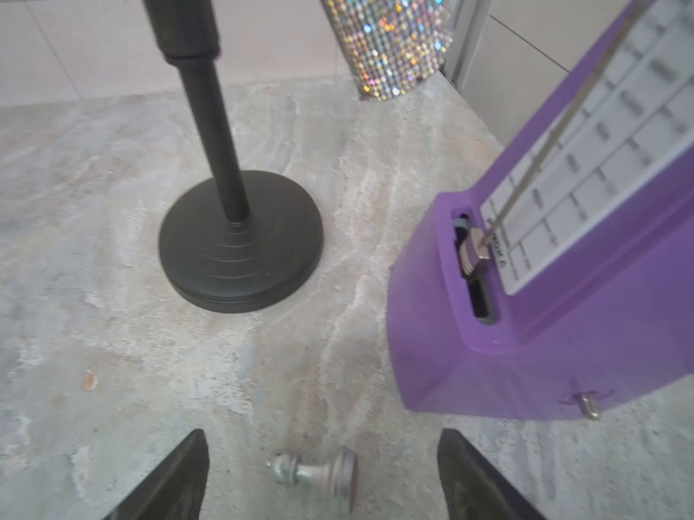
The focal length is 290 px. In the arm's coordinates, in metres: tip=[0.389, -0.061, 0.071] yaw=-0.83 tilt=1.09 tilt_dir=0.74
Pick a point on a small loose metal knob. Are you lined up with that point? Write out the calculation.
Small loose metal knob: at (315, 472)
Going straight down, the gripper lands at: (325, 457)
Gap right in the picture ≈ -0.005 m
Gap up in the picture ≈ -0.007 m
Picture right, in the arm's axes = (cos(yaw), sin(yaw)) = (cos(-0.83), sin(-0.83)) = (0.675, -0.738)
Picture up, in the arm's axes = (-sin(yaw), cos(yaw)) = (0.738, 0.675)
Move = gap right · picture right + gap up · picture up = -0.005 · (0.675, -0.738) + (-0.007) · (0.738, 0.675) = (-0.009, -0.001) m
New position = tip + move = (0.389, -0.061) + (-0.009, -0.001) = (0.380, -0.062) m
Distance to move = √((-0.009)² + (-0.001)²) = 0.009 m
Lined up (within 0.02 m)? 0.009 < 0.02, so yes
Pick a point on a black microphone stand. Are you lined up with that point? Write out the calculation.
Black microphone stand: at (241, 243)
Going straight down, the gripper lands at: (325, 457)
Gap right in the picture ≈ -0.057 m
Gap up in the picture ≈ 0.111 m
Picture right, in the arm's axes = (cos(yaw), sin(yaw)) = (cos(-0.83), sin(-0.83)) = (0.675, -0.738)
Picture up, in the arm's axes = (-sin(yaw), cos(yaw)) = (0.738, 0.675)
Move = gap right · picture right + gap up · picture up = -0.057 · (0.675, -0.738) + 0.111 · (0.738, 0.675) = (0.043, 0.117) m
New position = tip + move = (0.389, -0.061) + (0.043, 0.117) = (0.432, 0.056) m
Distance to move = √(0.043² + 0.117²) = 0.125 m
Lined up (within 0.02 m)? 0.125 ≥ 0.02, so no
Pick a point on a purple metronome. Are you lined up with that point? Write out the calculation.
Purple metronome: at (572, 279)
Going straight down, the gripper lands at: (325, 457)
Gap right in the picture ≈ 0.071 m
Gap up in the picture ≈ 0.034 m
Picture right, in the arm's axes = (cos(yaw), sin(yaw)) = (cos(-0.83), sin(-0.83)) = (0.675, -0.738)
Picture up, in the arm's axes = (-sin(yaw), cos(yaw)) = (0.738, 0.675)
Move = gap right · picture right + gap up · picture up = 0.071 · (0.675, -0.738) + 0.034 · (0.738, 0.675) = (0.073, -0.029) m
New position = tip + move = (0.389, -0.061) + (0.073, -0.029) = (0.462, -0.090) m
Distance to move = √(0.073² + (-0.029)²) = 0.079 m
Lined up (within 0.02 m)? 0.079 ≥ 0.02, so no
